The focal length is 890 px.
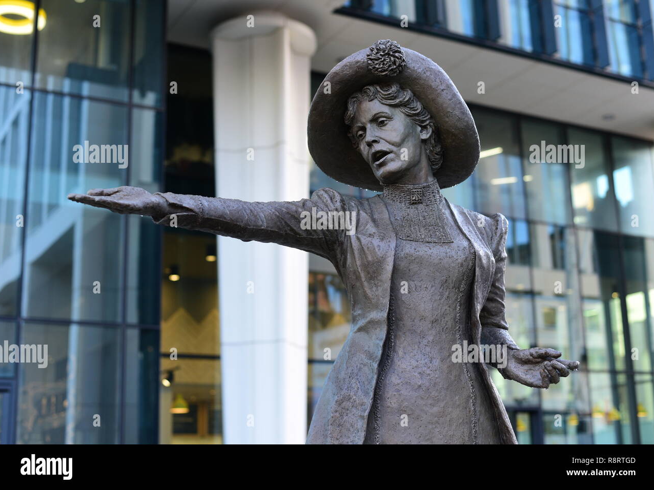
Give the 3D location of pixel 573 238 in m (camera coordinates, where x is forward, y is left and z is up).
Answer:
(19.65, -5.42, 0.14)

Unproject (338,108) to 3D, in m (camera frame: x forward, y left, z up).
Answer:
(3.68, -0.05, 0.56)

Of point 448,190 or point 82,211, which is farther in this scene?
point 448,190

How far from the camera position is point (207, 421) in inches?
578

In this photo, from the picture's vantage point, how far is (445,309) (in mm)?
3445

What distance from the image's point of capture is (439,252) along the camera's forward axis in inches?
138

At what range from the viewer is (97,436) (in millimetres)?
11879

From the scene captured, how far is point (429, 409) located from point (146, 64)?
11.2 m

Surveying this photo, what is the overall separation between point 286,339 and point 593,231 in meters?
9.41

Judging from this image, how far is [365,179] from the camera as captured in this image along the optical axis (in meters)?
3.90

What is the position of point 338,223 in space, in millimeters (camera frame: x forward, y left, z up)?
(3457, -45, 83)

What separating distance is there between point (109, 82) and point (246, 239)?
35.0 feet

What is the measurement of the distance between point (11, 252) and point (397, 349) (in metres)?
9.78

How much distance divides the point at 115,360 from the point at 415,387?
9.58 metres

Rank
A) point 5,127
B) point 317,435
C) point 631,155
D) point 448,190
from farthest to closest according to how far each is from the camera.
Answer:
1. point 631,155
2. point 448,190
3. point 5,127
4. point 317,435

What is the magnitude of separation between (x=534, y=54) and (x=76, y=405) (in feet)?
34.8

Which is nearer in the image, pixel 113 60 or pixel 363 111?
pixel 363 111

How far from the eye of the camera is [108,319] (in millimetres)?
12371

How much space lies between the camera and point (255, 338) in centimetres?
1367

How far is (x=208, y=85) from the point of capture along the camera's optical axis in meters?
16.1

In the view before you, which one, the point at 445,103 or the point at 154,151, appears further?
the point at 154,151

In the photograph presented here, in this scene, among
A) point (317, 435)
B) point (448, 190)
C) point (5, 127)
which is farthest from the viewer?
point (448, 190)

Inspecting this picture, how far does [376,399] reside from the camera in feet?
10.8
